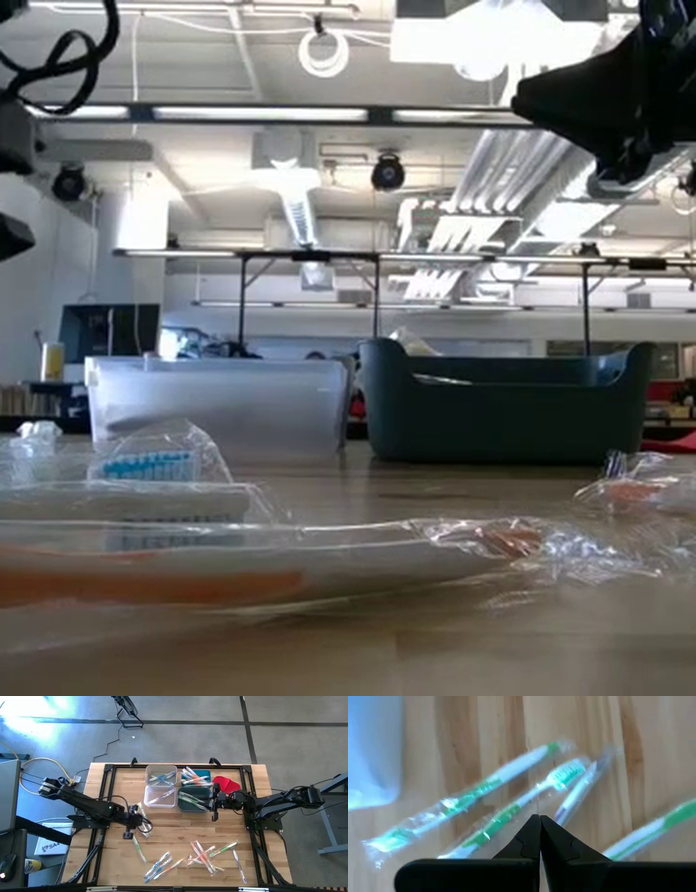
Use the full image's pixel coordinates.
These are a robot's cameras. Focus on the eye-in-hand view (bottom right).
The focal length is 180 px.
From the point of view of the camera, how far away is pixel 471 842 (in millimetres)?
152

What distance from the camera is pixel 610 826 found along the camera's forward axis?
0.149 m

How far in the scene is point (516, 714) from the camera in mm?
164

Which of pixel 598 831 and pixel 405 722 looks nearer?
pixel 598 831

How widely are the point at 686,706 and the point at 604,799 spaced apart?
110 mm

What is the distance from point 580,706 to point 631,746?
0.058 meters

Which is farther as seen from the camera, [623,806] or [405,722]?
[405,722]

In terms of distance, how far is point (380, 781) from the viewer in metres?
0.149

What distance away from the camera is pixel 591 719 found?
0.159 metres

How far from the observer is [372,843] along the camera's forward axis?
0.531 feet

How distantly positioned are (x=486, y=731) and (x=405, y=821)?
11.3 cm

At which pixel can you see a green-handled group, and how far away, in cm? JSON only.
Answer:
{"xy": [510, 807], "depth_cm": 15.3}

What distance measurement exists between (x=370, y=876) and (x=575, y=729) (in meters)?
0.230

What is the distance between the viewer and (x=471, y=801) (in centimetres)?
15.5

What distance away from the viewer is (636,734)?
154 millimetres

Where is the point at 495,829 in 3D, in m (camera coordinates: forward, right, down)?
(0.153, -0.024, 0.030)

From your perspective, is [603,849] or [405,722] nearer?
[603,849]

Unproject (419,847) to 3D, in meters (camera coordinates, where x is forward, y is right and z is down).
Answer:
(0.157, -0.093, 0.047)
